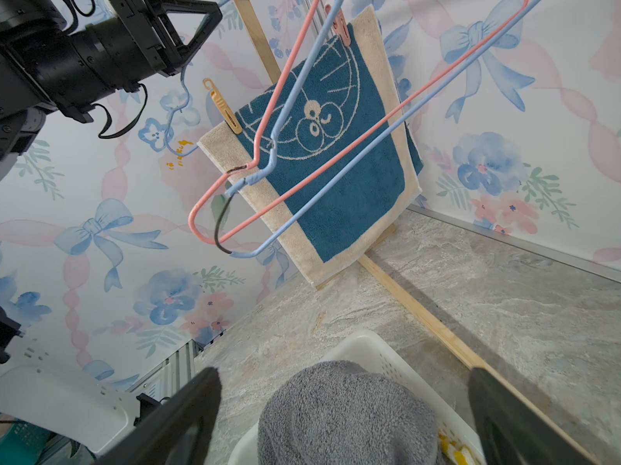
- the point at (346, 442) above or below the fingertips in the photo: below
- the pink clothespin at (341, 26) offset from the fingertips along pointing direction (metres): 0.411
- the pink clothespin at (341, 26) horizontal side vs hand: left
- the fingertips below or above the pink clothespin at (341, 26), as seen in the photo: below
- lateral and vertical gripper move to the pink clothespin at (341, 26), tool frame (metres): 0.013 left, 0.171 up
